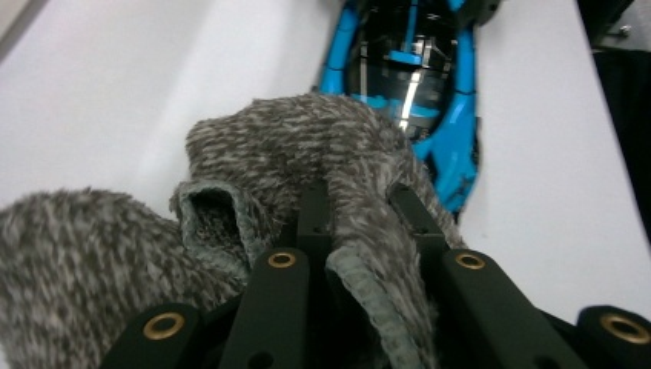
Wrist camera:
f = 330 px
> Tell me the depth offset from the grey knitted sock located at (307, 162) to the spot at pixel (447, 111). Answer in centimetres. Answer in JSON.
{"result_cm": 2.9}
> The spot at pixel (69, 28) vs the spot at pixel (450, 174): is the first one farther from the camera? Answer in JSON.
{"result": true}
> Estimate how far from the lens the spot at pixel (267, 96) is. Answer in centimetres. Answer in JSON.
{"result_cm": 15.8}
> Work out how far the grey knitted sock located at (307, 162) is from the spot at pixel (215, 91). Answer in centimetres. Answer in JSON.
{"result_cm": 8.6}
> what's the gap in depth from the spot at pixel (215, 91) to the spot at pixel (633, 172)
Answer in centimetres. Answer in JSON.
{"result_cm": 6.4}
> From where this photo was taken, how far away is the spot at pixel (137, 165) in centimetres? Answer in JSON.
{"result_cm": 14.1}
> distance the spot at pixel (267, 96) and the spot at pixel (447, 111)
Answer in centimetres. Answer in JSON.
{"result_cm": 8.2}
